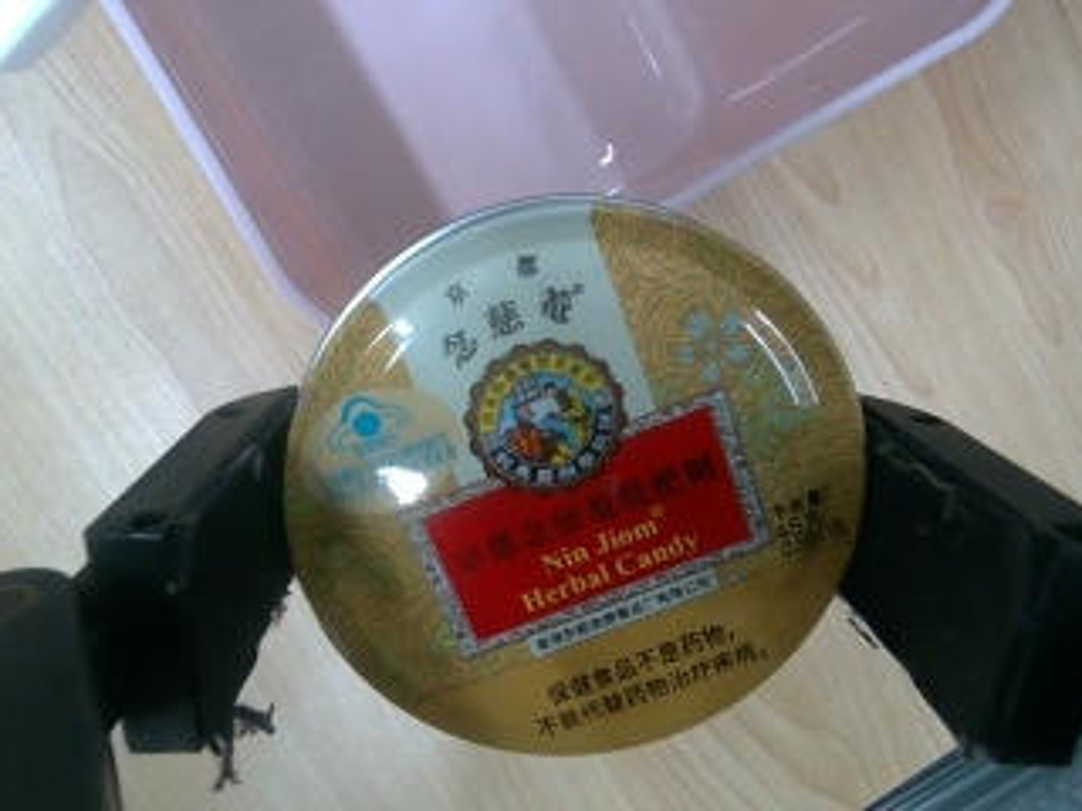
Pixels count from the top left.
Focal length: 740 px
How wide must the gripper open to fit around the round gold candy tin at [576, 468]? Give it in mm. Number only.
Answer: 65
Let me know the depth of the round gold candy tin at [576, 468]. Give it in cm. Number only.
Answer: 8.0
